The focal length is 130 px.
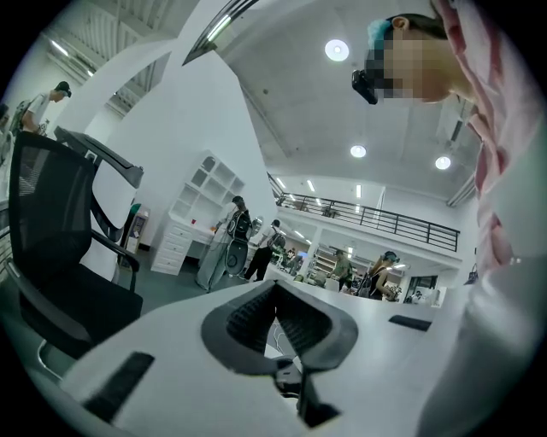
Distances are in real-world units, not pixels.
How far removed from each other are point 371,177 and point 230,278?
22.392 ft

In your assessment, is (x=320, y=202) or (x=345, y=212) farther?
(x=320, y=202)

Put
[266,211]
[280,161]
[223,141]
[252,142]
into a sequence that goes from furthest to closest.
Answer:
[280,161]
[266,211]
[252,142]
[223,141]

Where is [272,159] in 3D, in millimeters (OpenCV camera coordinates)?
(-24, -3531, 7399)

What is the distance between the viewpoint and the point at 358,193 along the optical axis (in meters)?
6.346

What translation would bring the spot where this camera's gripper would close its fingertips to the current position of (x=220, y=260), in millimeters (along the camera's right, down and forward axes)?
(-716, 544, 1538)

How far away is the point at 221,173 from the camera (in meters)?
2.107

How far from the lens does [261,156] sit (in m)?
2.848

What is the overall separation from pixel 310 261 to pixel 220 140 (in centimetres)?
457.7

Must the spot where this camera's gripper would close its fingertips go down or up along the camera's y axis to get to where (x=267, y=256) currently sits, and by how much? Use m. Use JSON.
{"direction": "down", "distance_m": 0.811}

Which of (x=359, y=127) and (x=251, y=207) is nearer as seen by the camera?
(x=251, y=207)

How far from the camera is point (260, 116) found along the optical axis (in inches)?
196.71

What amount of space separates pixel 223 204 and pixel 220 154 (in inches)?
36.46

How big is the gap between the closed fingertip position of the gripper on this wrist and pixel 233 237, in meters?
1.602

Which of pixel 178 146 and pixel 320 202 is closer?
pixel 178 146

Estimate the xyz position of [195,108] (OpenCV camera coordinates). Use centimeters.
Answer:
(-124.0, -174.9, 151.1)

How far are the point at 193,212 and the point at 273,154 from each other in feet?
20.993

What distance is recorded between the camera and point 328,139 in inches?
189.84

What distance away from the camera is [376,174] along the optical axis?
4.815 meters

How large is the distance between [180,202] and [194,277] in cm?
117.1

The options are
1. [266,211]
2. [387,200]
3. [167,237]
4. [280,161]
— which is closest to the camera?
[167,237]

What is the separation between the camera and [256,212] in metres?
3.171

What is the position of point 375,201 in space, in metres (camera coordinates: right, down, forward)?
(5.824, -0.928, 6.130)

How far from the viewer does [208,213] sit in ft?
7.038

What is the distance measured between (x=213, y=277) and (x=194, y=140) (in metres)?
2.136

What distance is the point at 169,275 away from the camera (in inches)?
54.30

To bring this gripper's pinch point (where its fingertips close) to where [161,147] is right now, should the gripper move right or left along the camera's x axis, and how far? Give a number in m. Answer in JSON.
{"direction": "left", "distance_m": 1.592}
